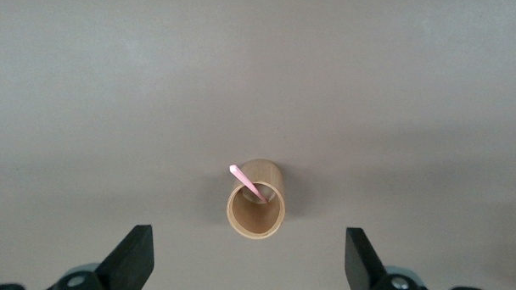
Q1. Can you see the cup?
A1. yep

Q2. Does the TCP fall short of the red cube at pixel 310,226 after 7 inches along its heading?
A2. red cube not found

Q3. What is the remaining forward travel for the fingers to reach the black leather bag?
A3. no black leather bag in this image

